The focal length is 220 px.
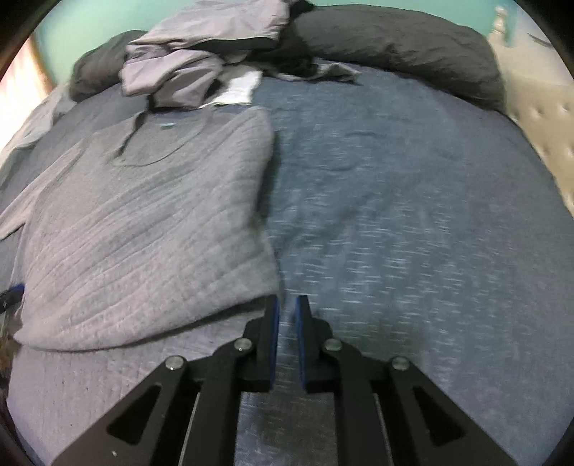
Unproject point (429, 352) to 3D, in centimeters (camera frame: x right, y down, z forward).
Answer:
(10.7, 8.0, 12.7)

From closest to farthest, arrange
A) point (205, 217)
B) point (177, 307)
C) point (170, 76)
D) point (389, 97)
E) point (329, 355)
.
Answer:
point (329, 355) → point (177, 307) → point (205, 217) → point (170, 76) → point (389, 97)

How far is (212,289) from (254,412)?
0.294 ft

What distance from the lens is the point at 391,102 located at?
0.316 meters

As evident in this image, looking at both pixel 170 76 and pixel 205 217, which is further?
pixel 170 76

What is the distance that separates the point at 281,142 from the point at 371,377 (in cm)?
24.6

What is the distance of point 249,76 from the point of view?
0.344 m

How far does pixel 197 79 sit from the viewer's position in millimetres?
276

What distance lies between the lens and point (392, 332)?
0.453ft

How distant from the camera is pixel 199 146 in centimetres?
21.3

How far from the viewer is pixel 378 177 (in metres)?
0.210

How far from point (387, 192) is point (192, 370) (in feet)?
0.700

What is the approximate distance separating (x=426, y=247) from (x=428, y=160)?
0.467 feet

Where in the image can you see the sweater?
[144, 222]

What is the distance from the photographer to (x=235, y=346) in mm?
81

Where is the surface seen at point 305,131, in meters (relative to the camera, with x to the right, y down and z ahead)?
(0.024, -0.145, 0.252)

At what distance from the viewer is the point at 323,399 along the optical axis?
120 millimetres

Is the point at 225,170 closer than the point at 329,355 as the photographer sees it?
No

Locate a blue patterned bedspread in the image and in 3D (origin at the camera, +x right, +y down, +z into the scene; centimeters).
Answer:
[413,215], at (12.1, -3.0, 18.6)
